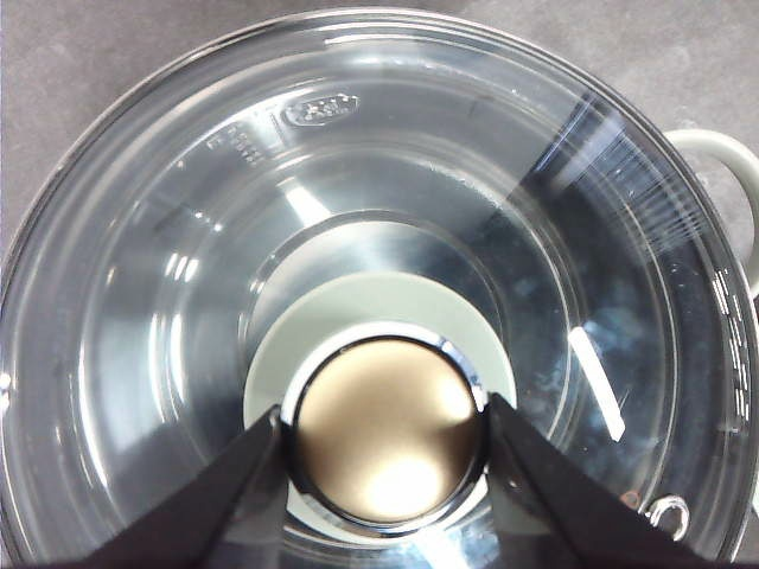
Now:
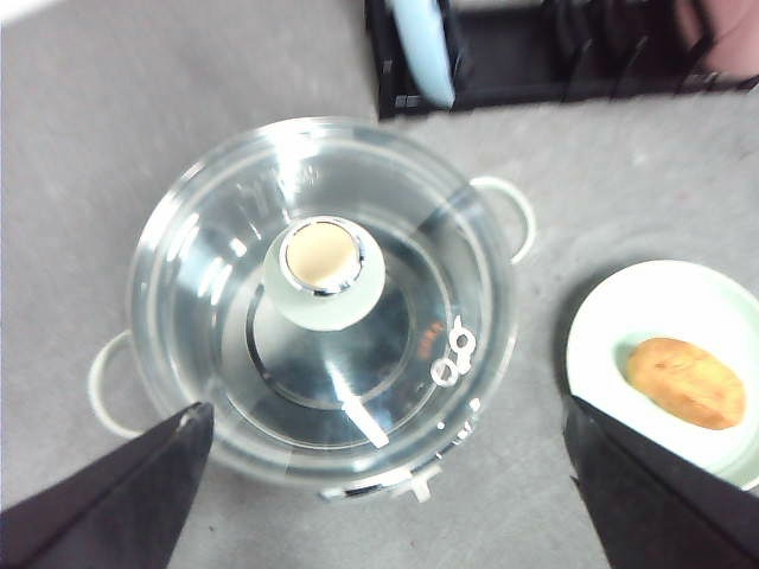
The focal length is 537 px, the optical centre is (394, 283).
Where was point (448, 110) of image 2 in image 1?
out of view
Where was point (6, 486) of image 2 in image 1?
out of view
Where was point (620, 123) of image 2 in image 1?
out of view
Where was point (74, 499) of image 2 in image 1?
on the gripper
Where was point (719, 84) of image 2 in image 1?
out of view
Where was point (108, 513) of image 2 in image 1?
on the gripper
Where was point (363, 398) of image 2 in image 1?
hidden
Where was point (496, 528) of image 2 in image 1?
out of view
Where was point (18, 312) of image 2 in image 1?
out of view
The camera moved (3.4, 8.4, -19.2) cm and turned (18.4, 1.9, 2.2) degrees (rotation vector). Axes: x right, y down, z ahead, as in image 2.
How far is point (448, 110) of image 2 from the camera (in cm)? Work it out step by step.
Same point in image 1: out of view, so can't triangulate
Depth by eye ≈ 55.3 cm
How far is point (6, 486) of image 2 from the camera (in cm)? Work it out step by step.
Same point in image 1: out of view, so can't triangulate
Depth by eye ≈ 42.3 cm
